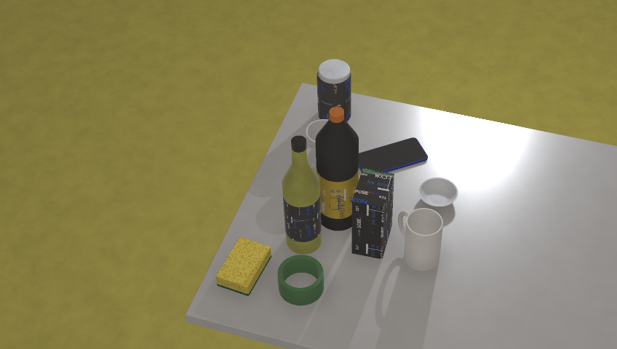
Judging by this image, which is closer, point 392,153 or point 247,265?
point 247,265

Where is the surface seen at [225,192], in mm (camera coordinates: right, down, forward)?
(-277, 59, 3463)

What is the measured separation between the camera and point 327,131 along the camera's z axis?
6.784 ft

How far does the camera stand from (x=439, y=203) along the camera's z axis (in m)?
2.284

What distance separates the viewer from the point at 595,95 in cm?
373.0

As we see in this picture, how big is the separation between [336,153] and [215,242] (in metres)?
1.317

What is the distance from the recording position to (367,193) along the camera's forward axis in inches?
82.40

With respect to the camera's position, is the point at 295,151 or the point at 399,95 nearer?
the point at 295,151

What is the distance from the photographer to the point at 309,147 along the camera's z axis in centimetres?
229.7

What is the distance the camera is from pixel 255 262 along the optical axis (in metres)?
2.150

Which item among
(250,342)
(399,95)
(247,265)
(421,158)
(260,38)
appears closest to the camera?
(247,265)

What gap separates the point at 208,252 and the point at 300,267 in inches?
46.11

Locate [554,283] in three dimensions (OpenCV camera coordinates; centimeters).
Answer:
(50.2, 22.3, 213.2)

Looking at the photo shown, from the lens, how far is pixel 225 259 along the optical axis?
7.082 feet

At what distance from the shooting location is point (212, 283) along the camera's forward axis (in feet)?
7.076

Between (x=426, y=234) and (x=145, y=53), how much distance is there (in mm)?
2067

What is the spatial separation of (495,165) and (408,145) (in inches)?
7.95

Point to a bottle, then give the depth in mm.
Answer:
(301, 201), 2082 mm
